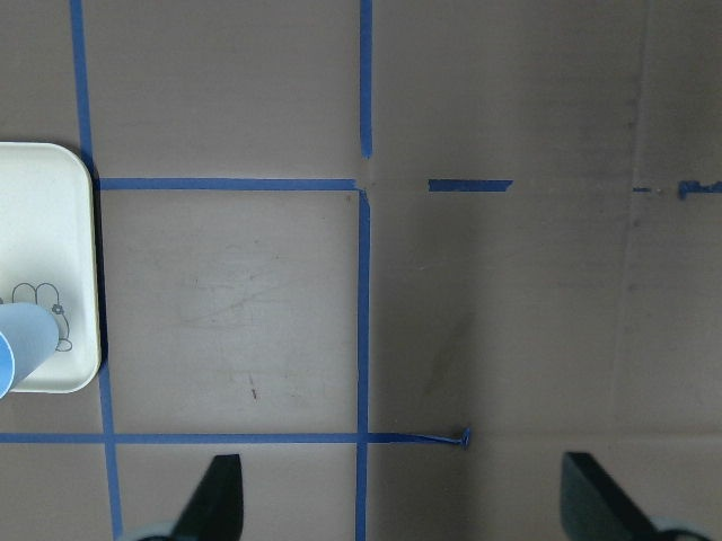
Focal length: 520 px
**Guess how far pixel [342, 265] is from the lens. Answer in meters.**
0.471 meters

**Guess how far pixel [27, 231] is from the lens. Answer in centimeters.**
45.6 centimeters

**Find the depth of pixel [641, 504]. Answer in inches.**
20.4 inches

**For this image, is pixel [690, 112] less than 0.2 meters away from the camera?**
no

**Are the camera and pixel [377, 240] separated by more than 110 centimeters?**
no

